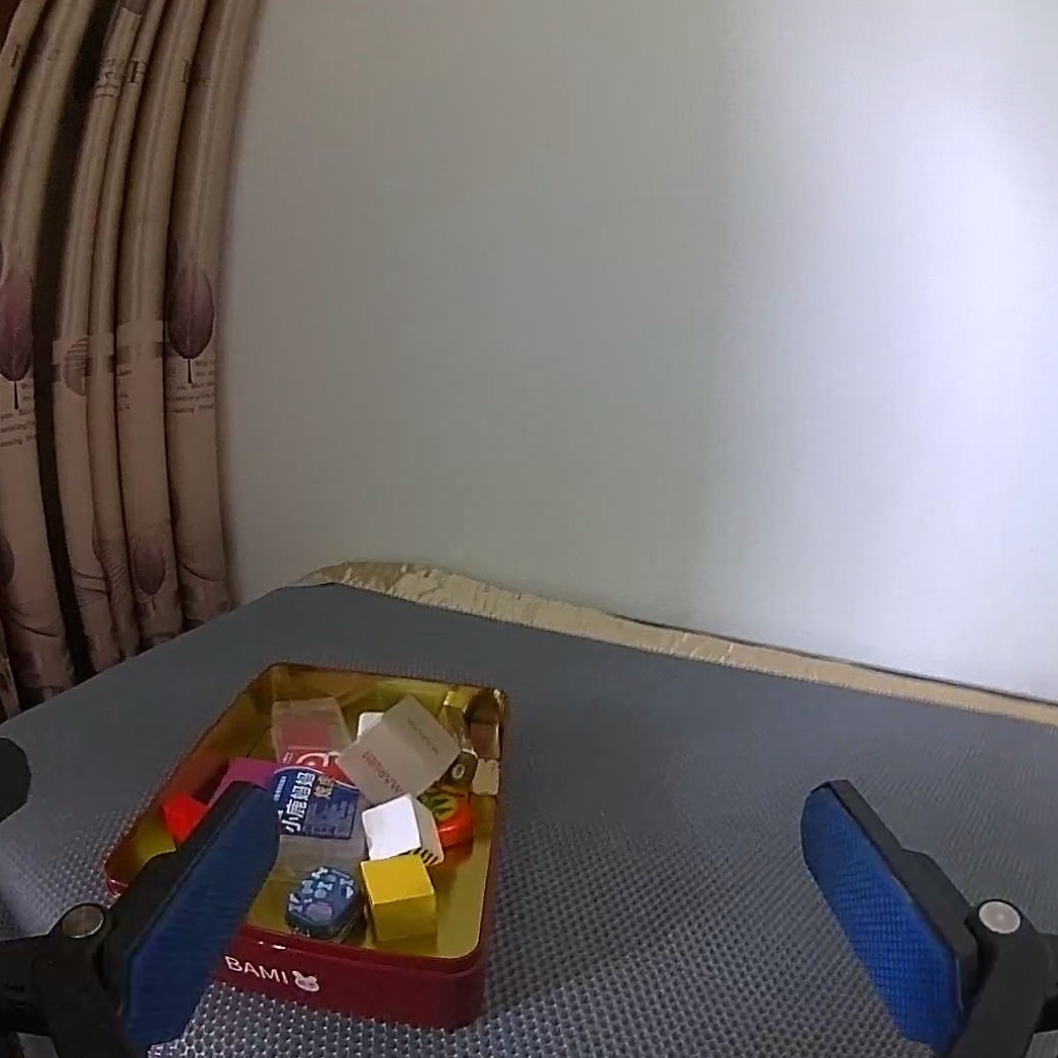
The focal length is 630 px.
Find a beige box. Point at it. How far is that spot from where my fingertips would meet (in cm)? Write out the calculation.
Where the fingertips would meet: pixel (549, 771), depth ≈ 12.9 cm
Beige box: pixel (399, 751), depth ≈ 32.4 cm
Forward = object depth - fingertip depth = 32.4 - 12.9 = 19.5 cm
Right of the fingertips ≈ -7.8 cm
Down from the fingertips ≈ 4.5 cm
Distance = √(forward² + right² + down²) = √(19.5² + (-7.8)² + 4.5²) = 21.5 cm
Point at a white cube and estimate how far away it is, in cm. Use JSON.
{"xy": [394, 828], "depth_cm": 30.5}
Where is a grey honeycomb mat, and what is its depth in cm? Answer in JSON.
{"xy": [747, 828], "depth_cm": 39.1}
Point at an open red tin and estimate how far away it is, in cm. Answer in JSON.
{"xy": [364, 978], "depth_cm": 22.3}
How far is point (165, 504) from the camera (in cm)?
82.6
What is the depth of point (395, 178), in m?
0.668
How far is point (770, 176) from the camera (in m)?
0.530
